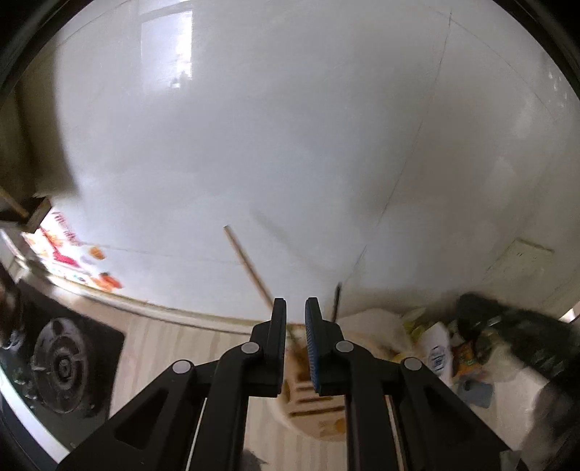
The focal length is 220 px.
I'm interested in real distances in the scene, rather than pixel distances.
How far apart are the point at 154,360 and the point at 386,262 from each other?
1.472 ft

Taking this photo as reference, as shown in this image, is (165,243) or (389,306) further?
(389,306)

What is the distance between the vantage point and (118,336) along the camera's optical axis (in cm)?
34.9

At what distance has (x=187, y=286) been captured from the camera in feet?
1.026

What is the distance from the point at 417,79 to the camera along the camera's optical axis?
10.8 cm

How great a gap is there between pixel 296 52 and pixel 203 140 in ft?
0.310

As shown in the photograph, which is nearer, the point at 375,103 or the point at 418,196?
the point at 375,103

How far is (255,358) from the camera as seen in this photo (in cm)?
7.0

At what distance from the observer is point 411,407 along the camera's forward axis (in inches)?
1.79

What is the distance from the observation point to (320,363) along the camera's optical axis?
0.071 m

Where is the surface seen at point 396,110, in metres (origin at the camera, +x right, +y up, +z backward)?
(0.076, 0.097, -0.129)

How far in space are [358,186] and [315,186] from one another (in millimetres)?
37

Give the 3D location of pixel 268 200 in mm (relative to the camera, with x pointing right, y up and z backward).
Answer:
(-22, 38, -194)

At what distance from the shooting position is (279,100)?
0.425ft

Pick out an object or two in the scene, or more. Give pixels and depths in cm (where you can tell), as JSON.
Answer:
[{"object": "gas hob", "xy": [58, 359]}, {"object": "cream slotted utensil holder", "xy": [305, 409], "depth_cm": 17.9}, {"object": "brown stick", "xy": [295, 344]}, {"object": "dark chopstick", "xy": [337, 301], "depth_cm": 31.8}, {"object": "light wooden chopstick", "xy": [247, 265]}]

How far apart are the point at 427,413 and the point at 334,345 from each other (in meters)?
0.043

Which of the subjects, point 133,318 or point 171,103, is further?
point 133,318

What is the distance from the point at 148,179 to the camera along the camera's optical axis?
172 millimetres
